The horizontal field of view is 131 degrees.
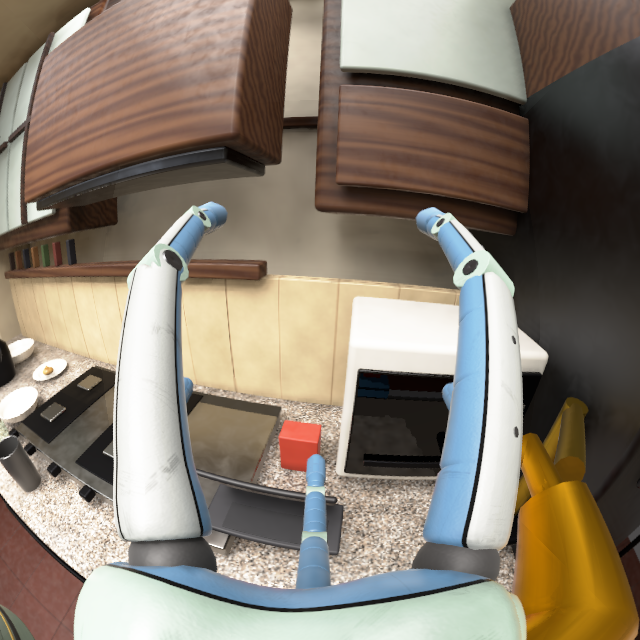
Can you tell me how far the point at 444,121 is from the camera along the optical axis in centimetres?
52.2

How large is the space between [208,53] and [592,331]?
95.3 centimetres

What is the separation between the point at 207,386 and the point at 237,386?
0.138 metres

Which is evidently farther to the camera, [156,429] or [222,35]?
[222,35]

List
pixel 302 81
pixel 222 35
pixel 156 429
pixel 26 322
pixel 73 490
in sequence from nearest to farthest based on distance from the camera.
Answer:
1. pixel 156 429
2. pixel 222 35
3. pixel 73 490
4. pixel 302 81
5. pixel 26 322

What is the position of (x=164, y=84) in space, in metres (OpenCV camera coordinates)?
(-0.354, -0.536, 0.405)

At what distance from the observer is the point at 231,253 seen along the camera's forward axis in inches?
49.45

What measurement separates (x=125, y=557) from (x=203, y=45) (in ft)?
3.779

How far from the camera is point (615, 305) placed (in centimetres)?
28.1

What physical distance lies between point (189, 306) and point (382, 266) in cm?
80.4

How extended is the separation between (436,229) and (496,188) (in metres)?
0.673

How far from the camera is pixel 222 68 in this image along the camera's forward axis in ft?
1.275

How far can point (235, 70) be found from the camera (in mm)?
390

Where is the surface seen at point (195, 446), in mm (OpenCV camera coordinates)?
(-352, 358, 683)

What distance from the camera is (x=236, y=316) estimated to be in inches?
35.34

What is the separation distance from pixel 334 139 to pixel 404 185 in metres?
0.221

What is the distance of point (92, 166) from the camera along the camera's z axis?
1.609ft

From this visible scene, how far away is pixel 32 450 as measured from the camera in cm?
47.5

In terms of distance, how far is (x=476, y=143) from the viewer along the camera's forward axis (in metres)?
0.527

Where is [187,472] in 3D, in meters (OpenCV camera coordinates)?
(-0.022, 0.025, 0.038)

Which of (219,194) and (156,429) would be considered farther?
(219,194)

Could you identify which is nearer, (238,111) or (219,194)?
(238,111)

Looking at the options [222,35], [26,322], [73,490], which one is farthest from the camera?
[26,322]
